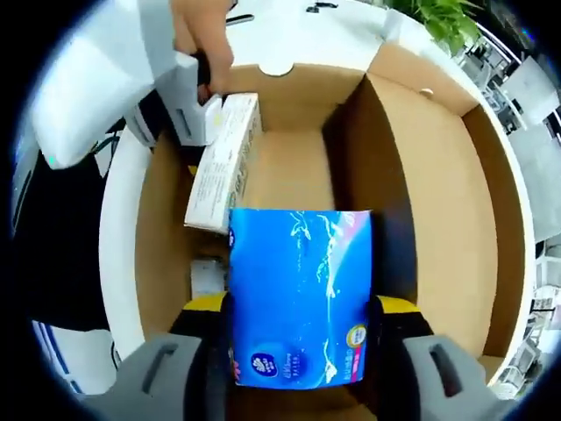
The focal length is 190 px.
Check which of the spot at (403, 92) and the spot at (270, 179) is farther from the camera.

The spot at (270, 179)

Check which of the spot at (280, 146) and the spot at (376, 67) is farther from the camera.

The spot at (280, 146)

Check which of the spot at (381, 174) and the spot at (243, 331) is farther from the camera.

The spot at (381, 174)

How far is the spot at (173, 185) from me, looking through this camera, in cm?

11.7 centimetres

I'm wondering how far the spot at (403, 92) is from the spot at (376, 67). (in cm)

3.3 centimetres

Between the spot at (381, 174) and the spot at (280, 146), how far is it, in cm?

11.7 centimetres

